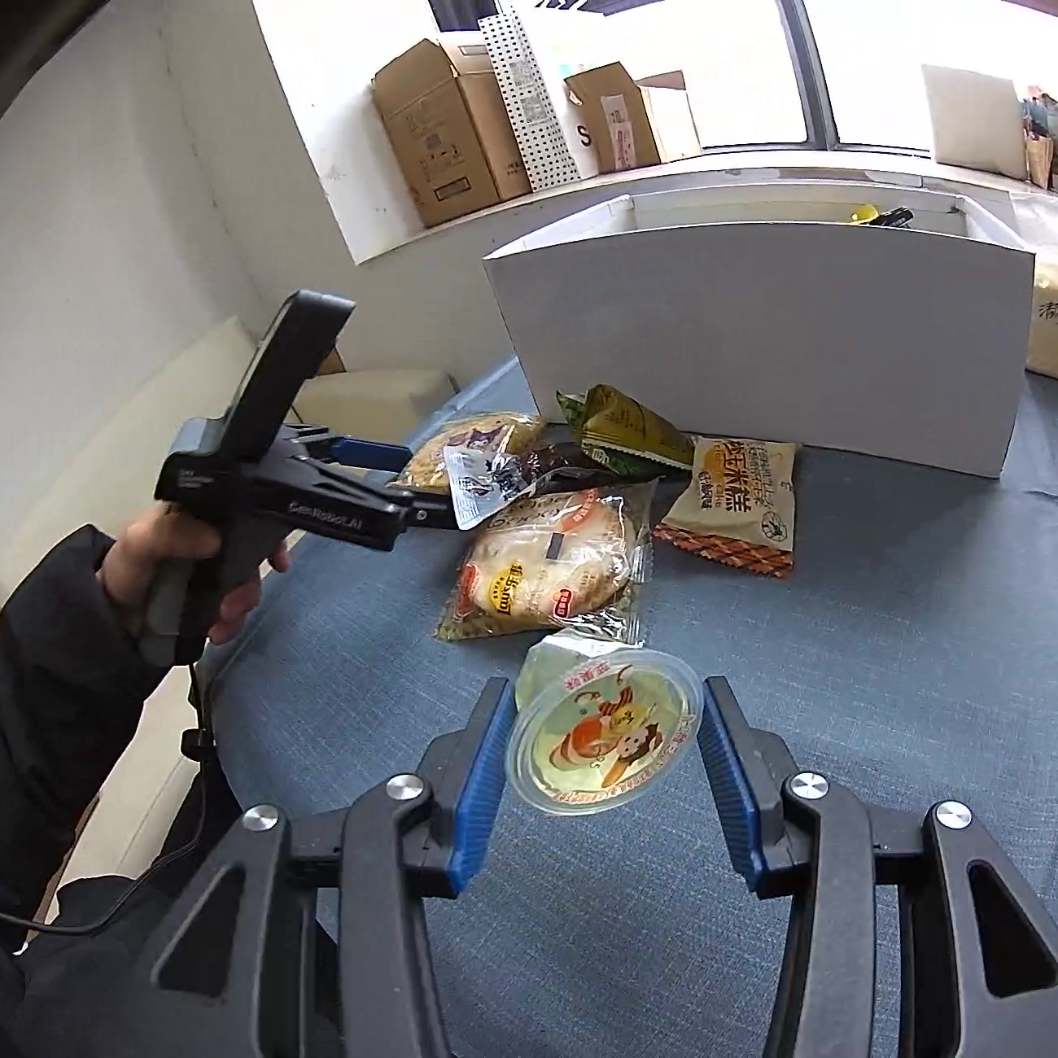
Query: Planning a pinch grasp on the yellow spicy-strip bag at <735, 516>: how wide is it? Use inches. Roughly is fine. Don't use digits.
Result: Two inches
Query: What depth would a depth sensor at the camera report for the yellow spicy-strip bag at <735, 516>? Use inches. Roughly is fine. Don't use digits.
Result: Eight inches
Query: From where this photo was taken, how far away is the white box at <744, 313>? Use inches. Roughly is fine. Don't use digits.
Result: Eight inches
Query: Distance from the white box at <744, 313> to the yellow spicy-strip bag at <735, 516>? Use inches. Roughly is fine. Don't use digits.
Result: Four inches
